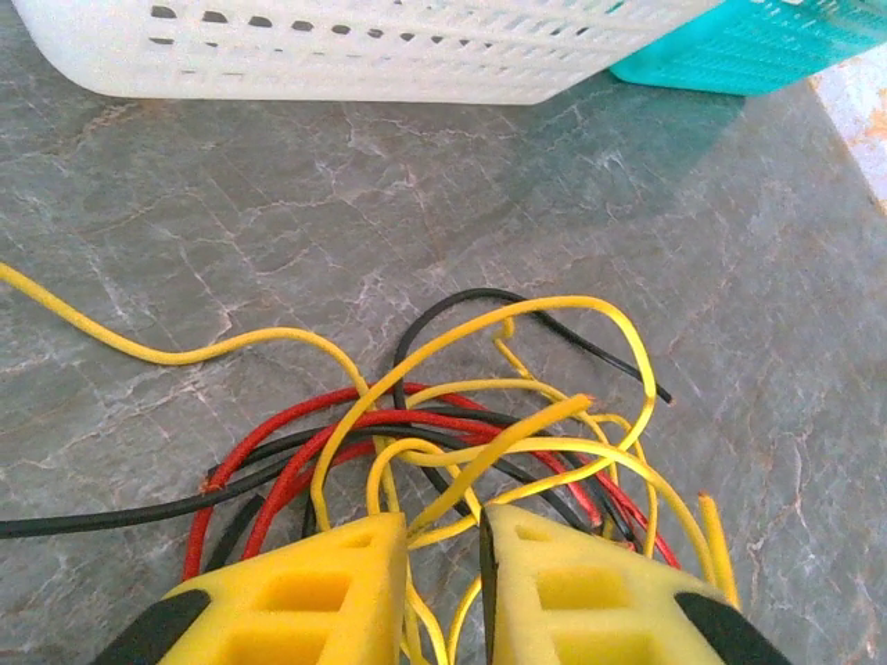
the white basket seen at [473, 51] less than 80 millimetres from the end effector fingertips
No

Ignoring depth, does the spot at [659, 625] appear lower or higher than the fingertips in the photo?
Lower

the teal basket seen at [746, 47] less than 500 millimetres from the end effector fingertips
Yes

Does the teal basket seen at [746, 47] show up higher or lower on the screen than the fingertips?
Higher

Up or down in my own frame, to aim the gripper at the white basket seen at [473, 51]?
Up

